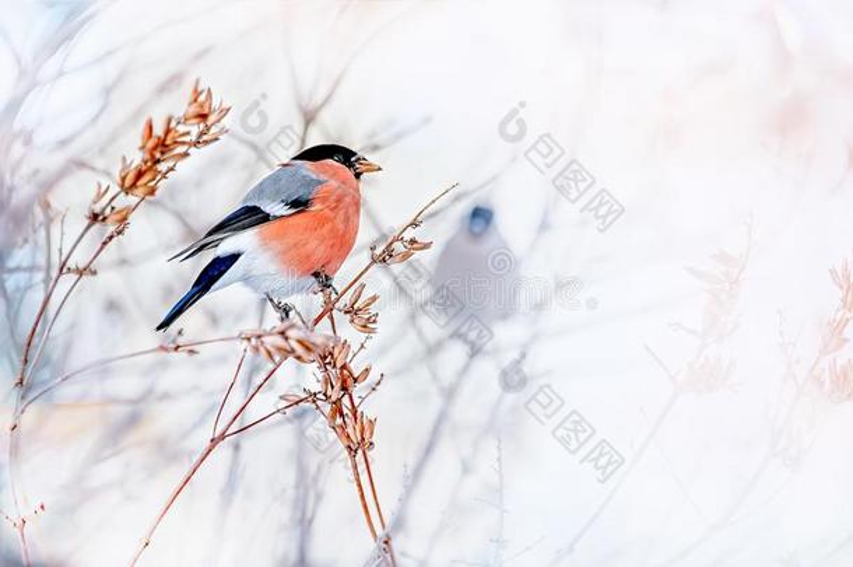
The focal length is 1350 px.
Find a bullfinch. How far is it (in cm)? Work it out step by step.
Location: (283, 228)
Opposite edges: (157, 329), (369, 161)
Apparent span = √((369 − 157)² + (329 − 161)²) = 270 px
True span ≈ 15.0 cm
Depth = focal length × true span ÷ apparent span = 1350 × 15.0 ÷ 270 = 75.0 cm
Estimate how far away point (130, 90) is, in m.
0.780
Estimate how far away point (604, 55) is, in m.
0.797
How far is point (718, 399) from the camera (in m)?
0.776
